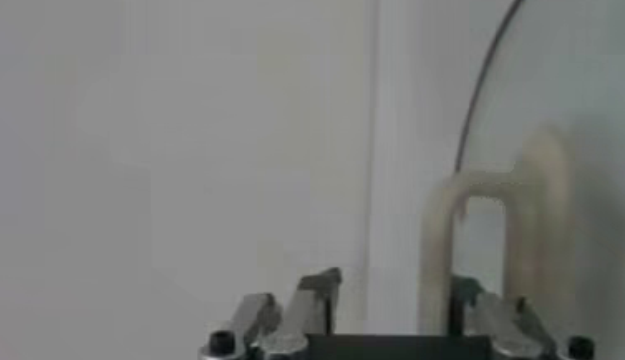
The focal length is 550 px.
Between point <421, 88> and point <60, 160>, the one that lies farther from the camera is point <60, 160>.
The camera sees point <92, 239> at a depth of 569 mm.
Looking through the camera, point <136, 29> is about 555 mm away.
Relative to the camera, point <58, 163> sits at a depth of 560 mm.
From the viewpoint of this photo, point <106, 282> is 574 mm away.
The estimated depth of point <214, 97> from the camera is 568 mm.
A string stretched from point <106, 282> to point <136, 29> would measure 255 mm.
